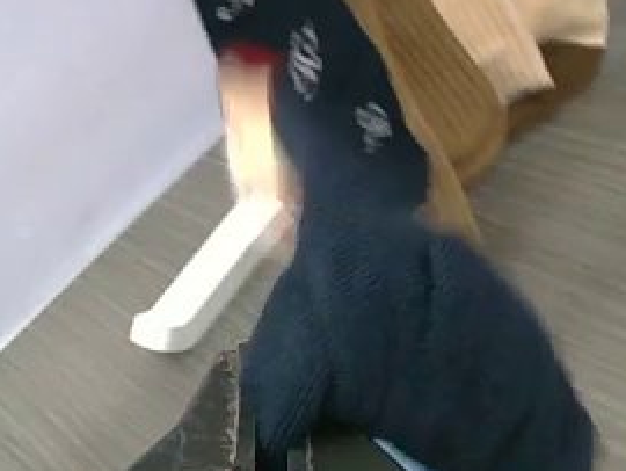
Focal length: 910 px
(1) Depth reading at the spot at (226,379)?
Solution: I'd say 129mm.
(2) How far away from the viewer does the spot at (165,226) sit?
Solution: Roughly 624mm.
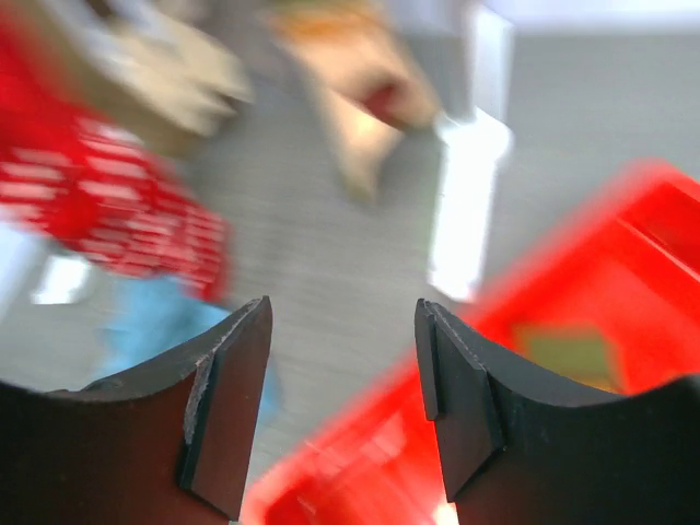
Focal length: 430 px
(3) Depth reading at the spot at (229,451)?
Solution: I'd say 102mm.
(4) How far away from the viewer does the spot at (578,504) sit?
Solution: Roughly 54mm.
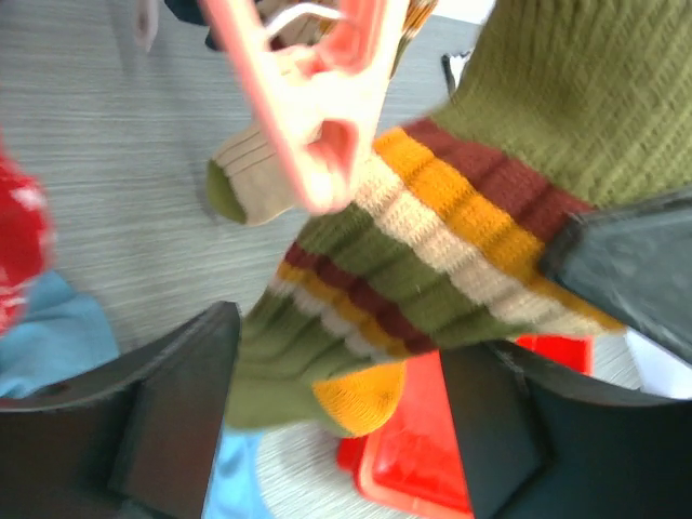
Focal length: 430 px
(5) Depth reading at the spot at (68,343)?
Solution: I'd say 291mm.
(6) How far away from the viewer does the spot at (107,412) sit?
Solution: Roughly 66mm.
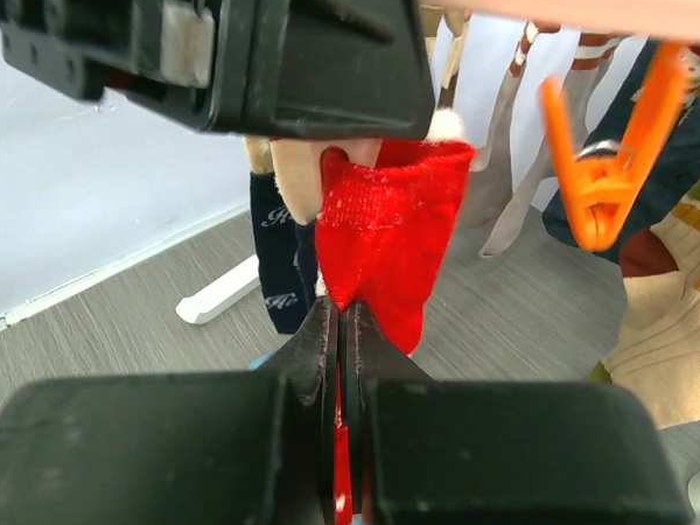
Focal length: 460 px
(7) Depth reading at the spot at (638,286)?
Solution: I'd say 384mm.
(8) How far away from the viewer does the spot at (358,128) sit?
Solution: Roughly 106mm.
